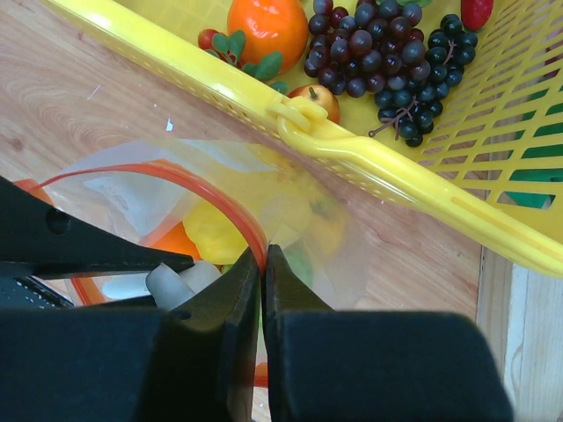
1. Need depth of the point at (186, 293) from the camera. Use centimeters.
The point at (186, 293) is at a depth of 14.1 centimeters.
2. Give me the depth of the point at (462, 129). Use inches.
Relative to the camera, the point at (462, 129) sits at a depth of 12.0 inches.
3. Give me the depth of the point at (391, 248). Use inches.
In this image, the depth of the point at (391, 248) is roughly 15.0 inches.
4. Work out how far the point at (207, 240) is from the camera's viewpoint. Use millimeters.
The point at (207, 240) is at a depth of 236 millimeters.
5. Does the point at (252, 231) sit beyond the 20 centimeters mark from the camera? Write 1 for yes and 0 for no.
0
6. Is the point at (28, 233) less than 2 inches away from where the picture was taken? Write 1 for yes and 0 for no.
0
